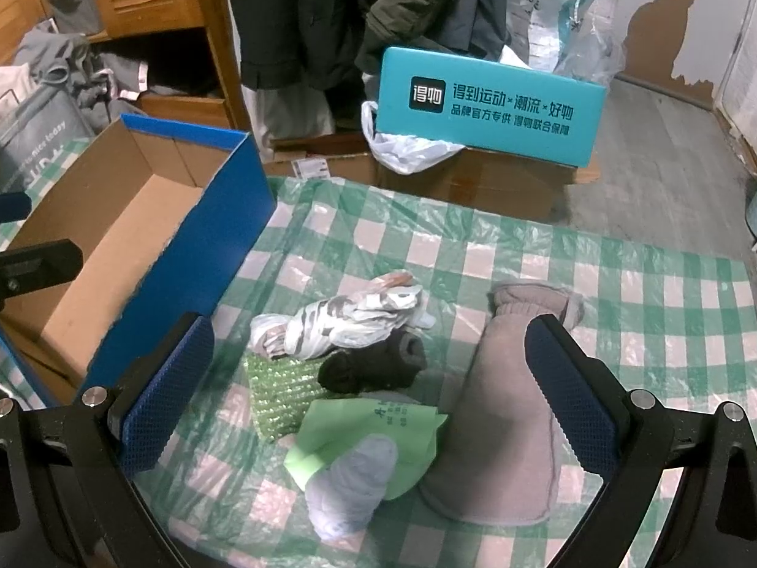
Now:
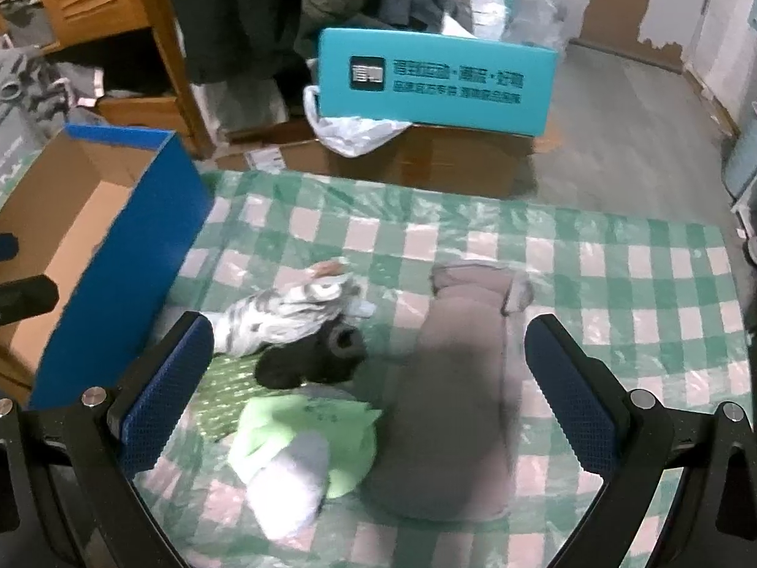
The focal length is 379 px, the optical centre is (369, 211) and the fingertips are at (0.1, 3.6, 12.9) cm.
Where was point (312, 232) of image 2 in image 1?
[376, 244]
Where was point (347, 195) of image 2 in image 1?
[411, 211]
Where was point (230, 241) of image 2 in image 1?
[294, 246]
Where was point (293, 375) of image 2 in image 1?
[359, 379]
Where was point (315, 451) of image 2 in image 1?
[378, 454]
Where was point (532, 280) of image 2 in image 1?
[583, 302]
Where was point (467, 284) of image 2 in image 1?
[527, 302]
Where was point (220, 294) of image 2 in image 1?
[283, 297]
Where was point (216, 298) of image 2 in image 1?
[279, 301]
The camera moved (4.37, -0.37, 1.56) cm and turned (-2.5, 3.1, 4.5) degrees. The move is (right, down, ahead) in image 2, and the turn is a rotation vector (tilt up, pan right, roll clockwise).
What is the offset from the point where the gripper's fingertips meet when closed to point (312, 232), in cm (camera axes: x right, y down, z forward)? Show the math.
Match in image 1: (376, 244)
Lens distortion: small
Without the rotation = (376, 244) rotated by (2.5, -3.1, -4.5) degrees = (357, 228)
Parallax in x = 357 - 312 = 45 px
Pixels from centre = 357 - 369 = -12 px
Depth = (focal length * move right - pixels from centre * move ahead) / parallax = (379 * 4.37 - (-12) * 1.56) / 45 = (1656.23 - (-18.72)) / 45 = 1674.95 / 45 = 37.2 cm
Right of the camera = (x - centre x) * depth / focal length = (312 - 369) * 37.2 / 379 = -5.6 cm
Down from the camera = (y - centre y) * depth / focal length = (232 - 211) * 37.2 / 379 = 2.1 cm
Offset = (right, down, depth) - fingertips = (-5.6, 2.1, 37.2) - (0.1, 3.6, 12.9) = (-5.7, -1.5, 24.3) cm
Would the fingertips close on that exact spot? no
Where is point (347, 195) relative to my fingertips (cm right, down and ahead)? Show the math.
Match in image 1: (411, 211)
Lens distortion: small
Without the rotation = (411, 211) rotated by (2.5, -3.1, -4.5) degrees = (390, 192)
Parallax in x = 390 - 347 = 43 px
Pixels from centre = 390 - 369 = 21 px
Depth = (focal length * move right - pixels from centre * move ahead) / parallax = (379 * 4.37 - 21 * 1.56) / 43 = (1656.23 - 32.76) / 43 = 1623.47 / 43 = 37.8 cm
Right of the camera = (x - centre x) * depth / focal length = (347 - 369) * 37.8 / 379 = -2.2 cm
Down from the camera = (y - centre y) * depth / focal length = (195 - 211) * 37.8 / 379 = -1.6 cm
Offset = (right, down, depth) - fingertips = (-2.2, -1.6, 37.8) - (0.1, 3.6, 12.9) = (-2.3, -5.2, 24.9) cm
Would the fingertips close on that exact spot? no
